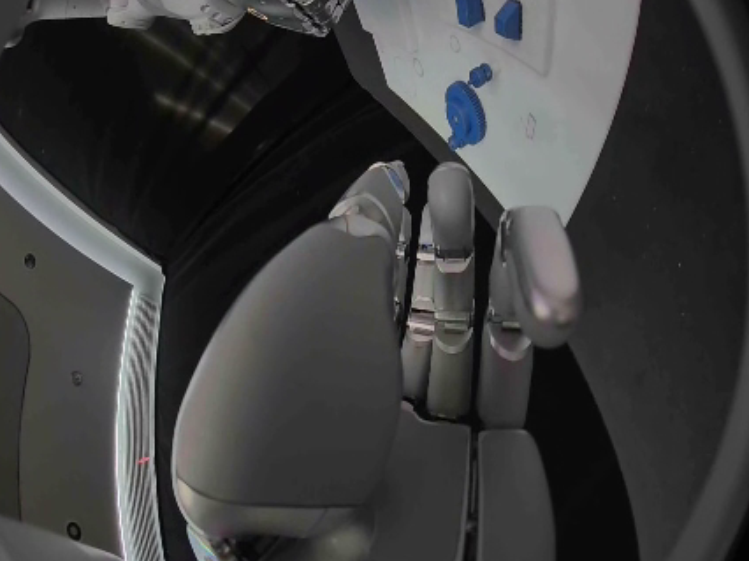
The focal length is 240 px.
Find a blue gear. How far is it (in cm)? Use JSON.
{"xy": [466, 118], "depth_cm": 20.5}
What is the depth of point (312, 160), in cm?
104.7
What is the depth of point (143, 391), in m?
1.03
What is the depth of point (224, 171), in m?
1.17
